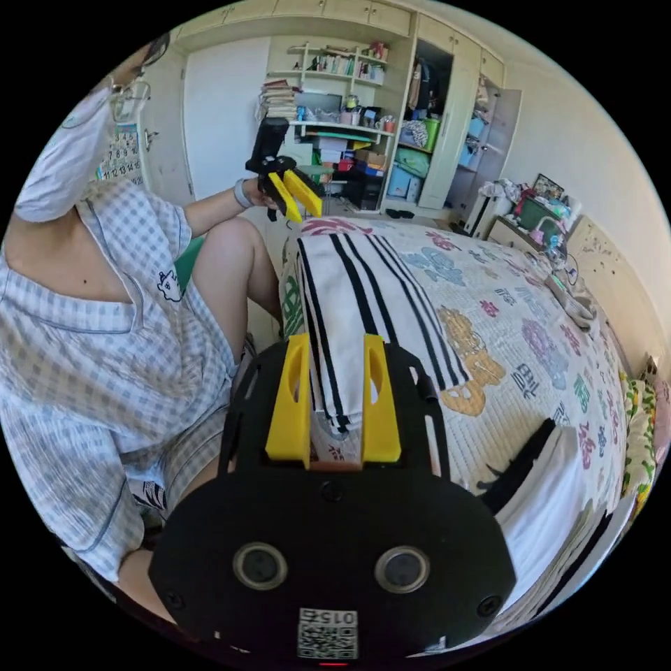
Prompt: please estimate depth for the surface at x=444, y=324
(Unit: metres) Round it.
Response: 0.32m

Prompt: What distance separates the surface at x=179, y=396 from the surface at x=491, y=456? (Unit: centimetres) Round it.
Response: 47cm

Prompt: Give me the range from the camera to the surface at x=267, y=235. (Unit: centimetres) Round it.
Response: 136cm

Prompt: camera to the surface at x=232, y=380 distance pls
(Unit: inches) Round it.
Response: 20in

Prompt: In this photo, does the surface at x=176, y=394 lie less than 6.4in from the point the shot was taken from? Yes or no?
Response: No

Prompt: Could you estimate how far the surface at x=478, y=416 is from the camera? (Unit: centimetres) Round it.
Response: 22cm

